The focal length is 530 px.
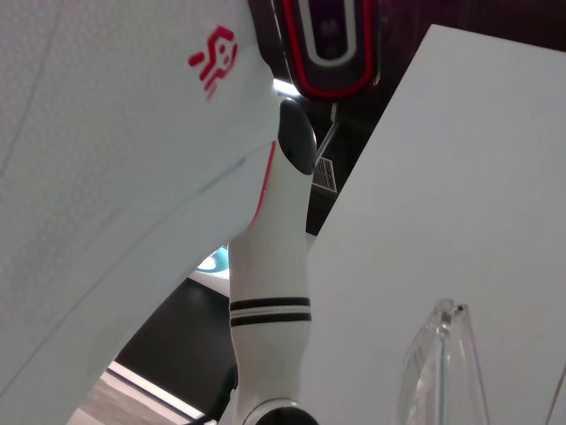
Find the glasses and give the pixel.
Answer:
(439, 371)

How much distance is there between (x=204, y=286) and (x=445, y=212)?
3316 mm

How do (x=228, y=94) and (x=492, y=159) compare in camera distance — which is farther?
(x=492, y=159)

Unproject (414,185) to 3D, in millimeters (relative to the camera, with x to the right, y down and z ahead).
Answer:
(196, -45, 839)

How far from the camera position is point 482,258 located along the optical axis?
0.777m

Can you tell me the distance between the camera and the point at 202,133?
0.908 feet

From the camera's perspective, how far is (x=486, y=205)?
80.3 centimetres

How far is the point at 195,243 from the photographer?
0.343 m

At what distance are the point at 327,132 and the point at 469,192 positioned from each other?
2.639m

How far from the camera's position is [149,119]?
0.234 meters

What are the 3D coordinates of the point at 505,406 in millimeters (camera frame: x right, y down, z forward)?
(282, 251, 705)

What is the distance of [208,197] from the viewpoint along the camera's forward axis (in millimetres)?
330

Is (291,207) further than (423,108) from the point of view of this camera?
No

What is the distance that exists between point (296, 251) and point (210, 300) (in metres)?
3.608

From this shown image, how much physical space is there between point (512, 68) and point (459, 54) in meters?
0.088

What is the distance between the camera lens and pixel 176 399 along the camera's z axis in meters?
3.631

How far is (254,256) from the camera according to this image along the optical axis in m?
0.411
